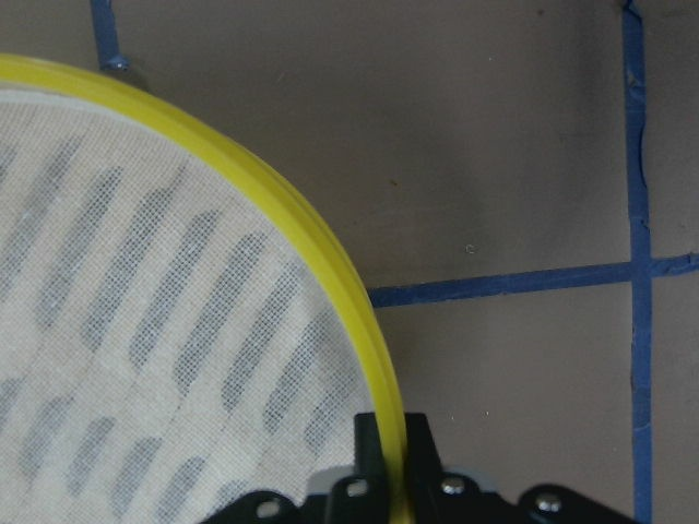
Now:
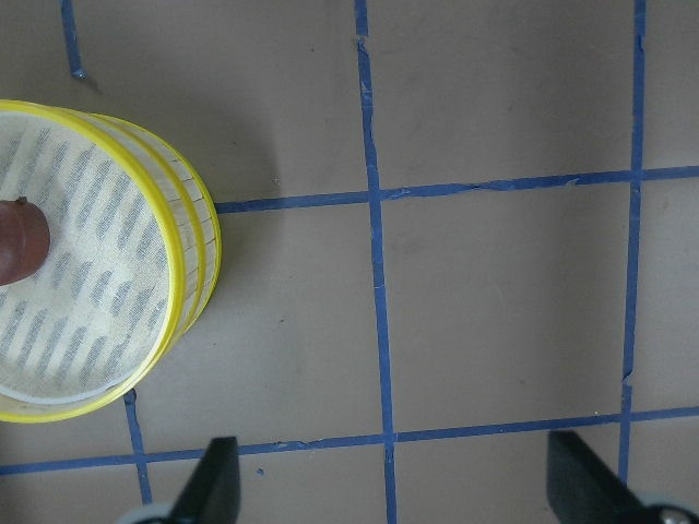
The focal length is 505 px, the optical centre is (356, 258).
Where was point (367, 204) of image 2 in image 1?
[628, 285]
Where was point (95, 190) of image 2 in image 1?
[180, 280]
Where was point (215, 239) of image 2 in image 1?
hidden
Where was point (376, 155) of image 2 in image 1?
[647, 199]
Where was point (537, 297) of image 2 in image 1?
out of view
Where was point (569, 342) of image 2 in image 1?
out of view
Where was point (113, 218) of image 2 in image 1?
[217, 343]
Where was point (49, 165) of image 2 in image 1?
[77, 226]
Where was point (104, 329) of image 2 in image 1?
out of view
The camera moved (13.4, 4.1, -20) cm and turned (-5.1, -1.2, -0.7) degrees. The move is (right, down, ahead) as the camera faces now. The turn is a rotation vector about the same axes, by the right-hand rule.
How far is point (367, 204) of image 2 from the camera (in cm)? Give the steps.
Match in image 1: (628, 285)
Lens distortion: small
With the camera's turn undone = (628, 285) rotated by (5.1, 1.2, 0.7) degrees = (641, 243)
Parallax in x = 641 − 367 = 274 px
Pixels from centre = 641 − 356 = 285 px
Depth = (focal length × move right − pixels from centre × move ahead) / parallax = (505 × 13.4 − 285 × (-20)) / 274 = (6767 − (-5700)) / 274 = 12467 / 274 = 45.5 cm
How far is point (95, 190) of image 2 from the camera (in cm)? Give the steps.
Match in image 1: (180, 280)
Lens distortion: small
With the camera's turn undone = (180, 280) rotated by (5.1, 1.2, 0.7) degrees = (192, 233)
Parallax in x = 192 − 95 = 97 px
Pixels from centre = 192 − 356 = -164 px
Depth = (focal length × move right − pixels from centre × move ahead) / parallax = (505 × 13.4 − (-164) × (-20)) / 97 = (6767 − 3280) / 97 = 3487 / 97 = 35.9 cm
